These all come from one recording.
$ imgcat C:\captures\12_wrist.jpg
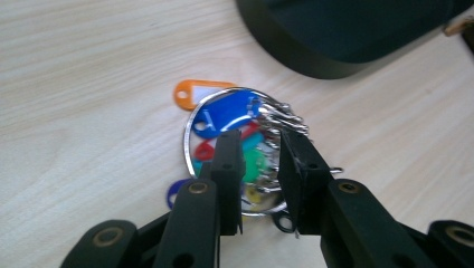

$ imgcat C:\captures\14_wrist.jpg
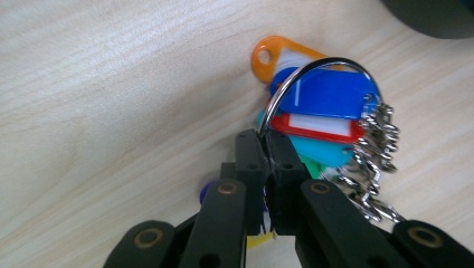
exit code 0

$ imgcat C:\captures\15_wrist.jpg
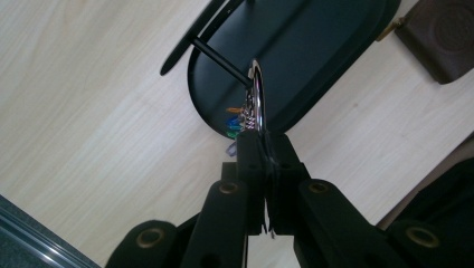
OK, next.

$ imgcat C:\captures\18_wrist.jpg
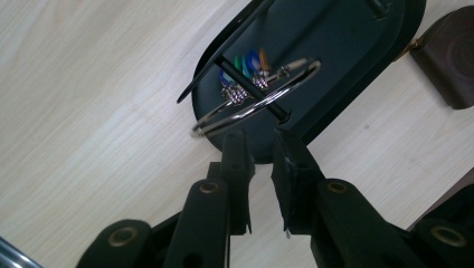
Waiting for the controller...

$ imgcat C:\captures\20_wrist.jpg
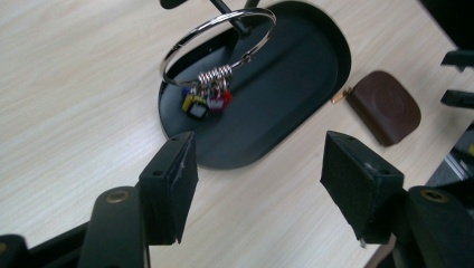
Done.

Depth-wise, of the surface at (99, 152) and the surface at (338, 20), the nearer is the surface at (99, 152).
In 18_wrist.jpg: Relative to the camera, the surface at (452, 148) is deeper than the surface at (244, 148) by 22.8cm.
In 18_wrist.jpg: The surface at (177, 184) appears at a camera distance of 29.5cm.
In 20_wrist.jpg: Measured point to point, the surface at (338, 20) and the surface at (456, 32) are 28.3cm apart.
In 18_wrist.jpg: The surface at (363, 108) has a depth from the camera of 30.3cm.
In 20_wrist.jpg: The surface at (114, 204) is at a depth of 6.5cm.
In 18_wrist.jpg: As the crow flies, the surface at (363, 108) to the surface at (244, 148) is 26.3cm.
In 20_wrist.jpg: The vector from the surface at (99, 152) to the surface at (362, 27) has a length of 44.2cm.
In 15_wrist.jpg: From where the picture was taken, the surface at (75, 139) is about 31.2cm away.
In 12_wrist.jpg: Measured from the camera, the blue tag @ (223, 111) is 15.9cm away.
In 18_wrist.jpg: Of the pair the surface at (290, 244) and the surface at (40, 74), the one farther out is the surface at (290, 244).
